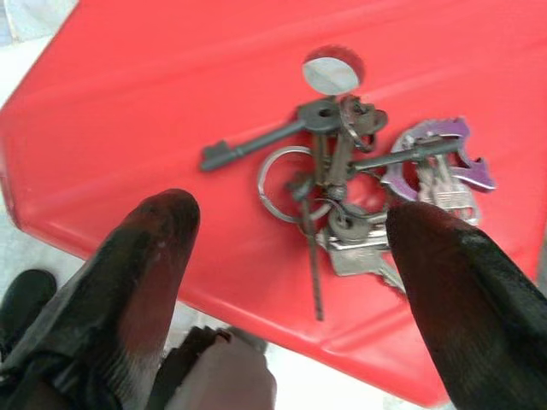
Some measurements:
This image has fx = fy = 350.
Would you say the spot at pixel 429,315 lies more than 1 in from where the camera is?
Yep.
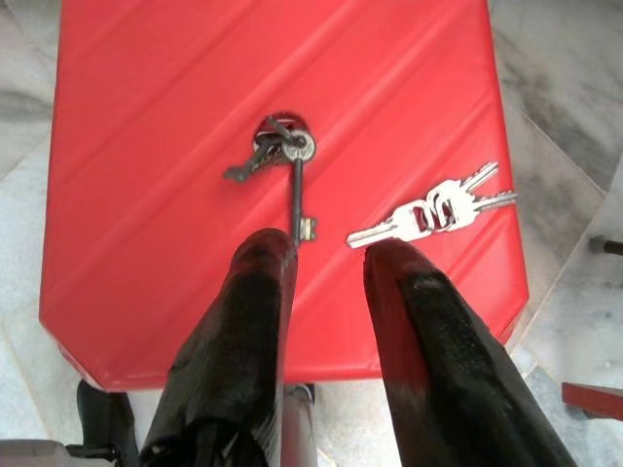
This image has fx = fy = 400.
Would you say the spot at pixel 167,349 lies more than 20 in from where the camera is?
Nope.
